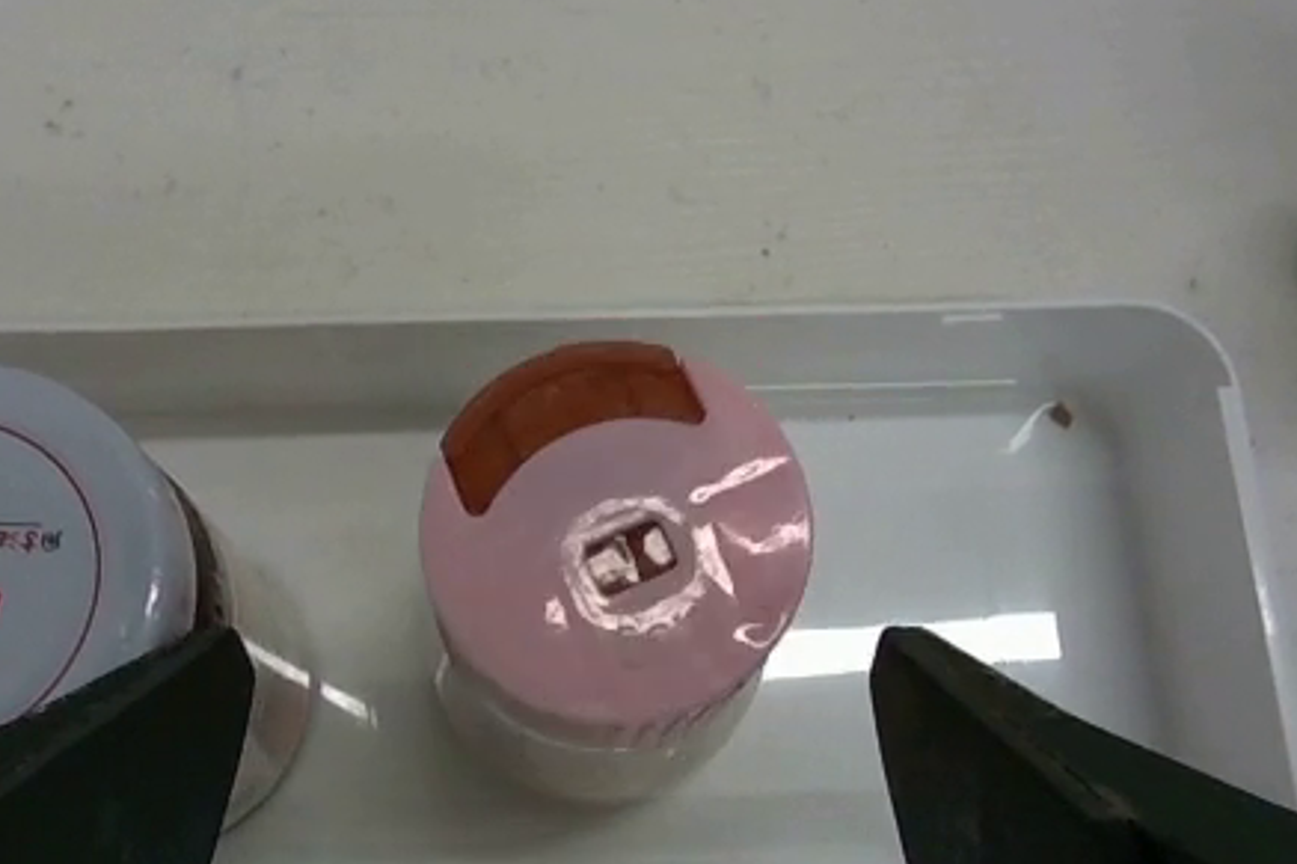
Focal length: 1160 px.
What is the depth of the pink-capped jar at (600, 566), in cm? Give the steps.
Physical span ≈ 4.5 cm
Opposite edges: (428, 480), (771, 652)
Span in the image = √((771 - 428)² + (652 - 480)²) = 384 px
Depth = focal length · physical span / span in the image = 1160 · 4.5 / 384 = 13.6 cm
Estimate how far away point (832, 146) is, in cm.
27.9
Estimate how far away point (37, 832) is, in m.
0.096
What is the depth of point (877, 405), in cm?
25.4
